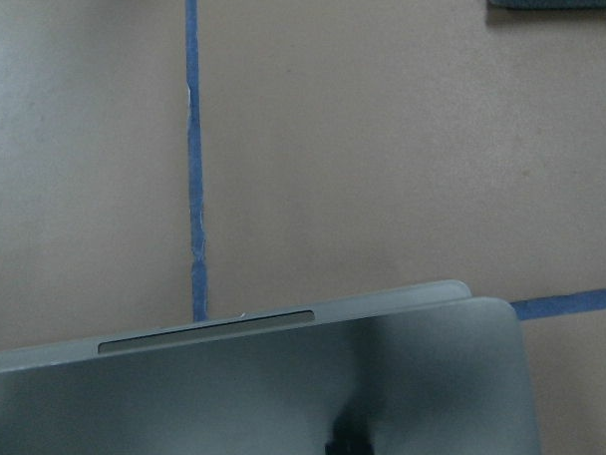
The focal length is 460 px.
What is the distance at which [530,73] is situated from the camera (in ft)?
0.928

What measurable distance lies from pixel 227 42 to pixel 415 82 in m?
0.149

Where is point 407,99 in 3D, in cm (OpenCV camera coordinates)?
(6.8, -8.3, 29.9)

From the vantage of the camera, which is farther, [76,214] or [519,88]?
[76,214]

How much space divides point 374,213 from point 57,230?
228mm

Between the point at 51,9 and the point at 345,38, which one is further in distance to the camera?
the point at 51,9

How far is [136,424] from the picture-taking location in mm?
188

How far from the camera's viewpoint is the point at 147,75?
0.362 metres

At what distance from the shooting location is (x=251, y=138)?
31.9 cm

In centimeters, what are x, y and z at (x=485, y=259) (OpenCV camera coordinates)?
(10.1, 1.8, 25.4)

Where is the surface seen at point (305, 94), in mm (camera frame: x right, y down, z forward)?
(2, -93, 320)

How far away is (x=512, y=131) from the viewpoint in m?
0.274

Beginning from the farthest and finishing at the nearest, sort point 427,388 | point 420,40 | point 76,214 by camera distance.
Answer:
point 76,214 → point 420,40 → point 427,388

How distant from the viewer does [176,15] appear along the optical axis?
1.233 ft

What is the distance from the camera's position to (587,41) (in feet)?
0.920

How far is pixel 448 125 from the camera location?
286mm

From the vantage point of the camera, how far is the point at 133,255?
312 mm

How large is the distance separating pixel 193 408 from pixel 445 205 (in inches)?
6.88

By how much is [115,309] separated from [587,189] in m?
0.294

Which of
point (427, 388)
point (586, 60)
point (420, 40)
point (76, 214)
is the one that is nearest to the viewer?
point (427, 388)

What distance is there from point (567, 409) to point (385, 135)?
0.592 ft

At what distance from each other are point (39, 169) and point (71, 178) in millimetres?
33

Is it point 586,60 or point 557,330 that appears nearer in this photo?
point 557,330
